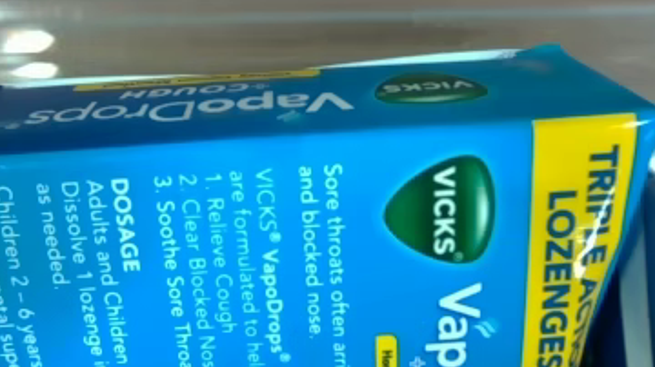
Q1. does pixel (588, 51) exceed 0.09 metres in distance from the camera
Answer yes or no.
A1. Yes.

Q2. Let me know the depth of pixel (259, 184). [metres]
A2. 0.051 metres.

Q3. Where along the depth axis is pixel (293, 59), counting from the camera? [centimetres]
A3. About 17.8 centimetres.

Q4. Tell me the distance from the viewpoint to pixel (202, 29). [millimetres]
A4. I'd estimate 177 millimetres.

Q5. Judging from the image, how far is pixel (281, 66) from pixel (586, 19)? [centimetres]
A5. They're about 9.2 centimetres apart.

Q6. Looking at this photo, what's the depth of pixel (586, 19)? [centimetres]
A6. Looks like 18.0 centimetres.

